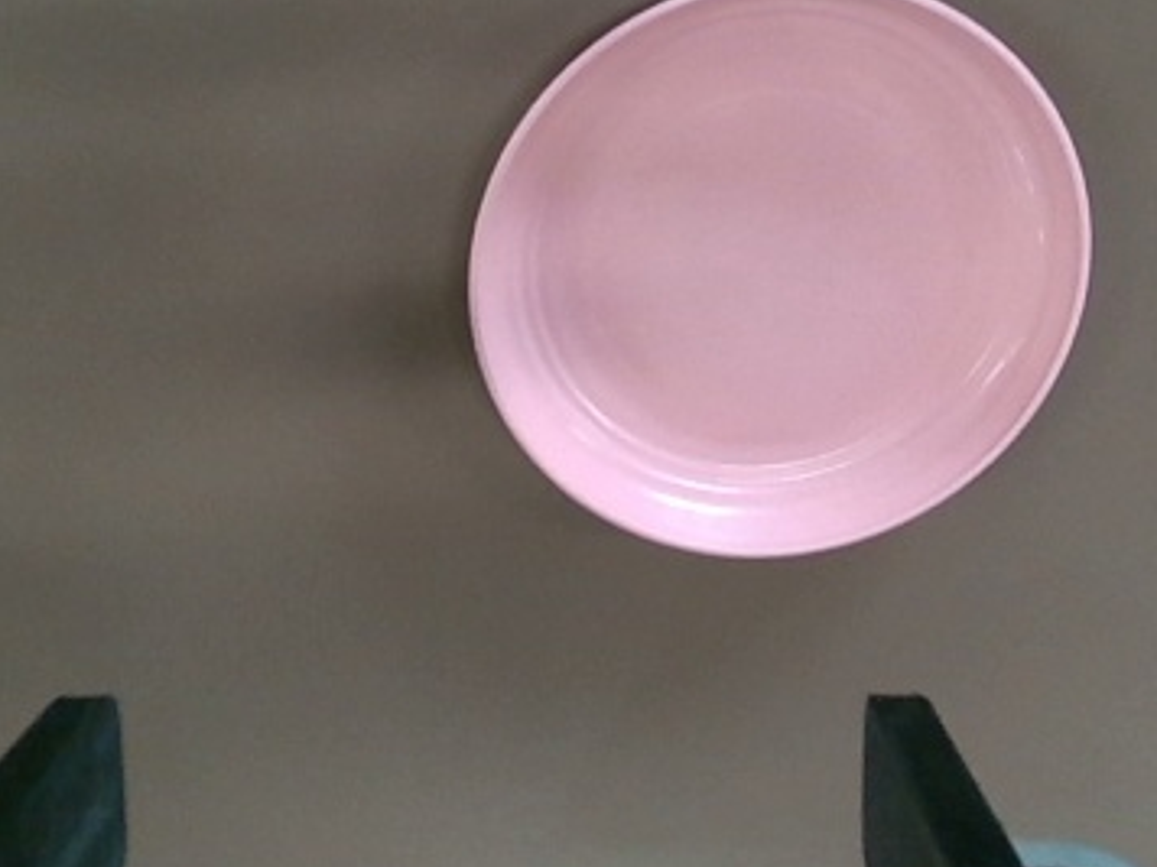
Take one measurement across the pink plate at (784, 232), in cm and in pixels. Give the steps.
True size ≈ 19.7 cm
Edge pixels: (472, 263), (1087, 263)
Apparent size = 1087 − 472 = 615 px
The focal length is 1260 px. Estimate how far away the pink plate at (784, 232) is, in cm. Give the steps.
Distance = focal length × true size ÷ apparent size = 1260 × 19.7 ÷ 615 = 40.4 cm
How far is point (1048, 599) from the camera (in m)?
0.475
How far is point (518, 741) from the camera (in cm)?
48.3
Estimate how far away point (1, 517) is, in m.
0.437
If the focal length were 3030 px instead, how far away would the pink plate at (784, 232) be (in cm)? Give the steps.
Distance = focal length × true size ÷ apparent size = 3030 × 19.7 ÷ 615 = 97.1 cm
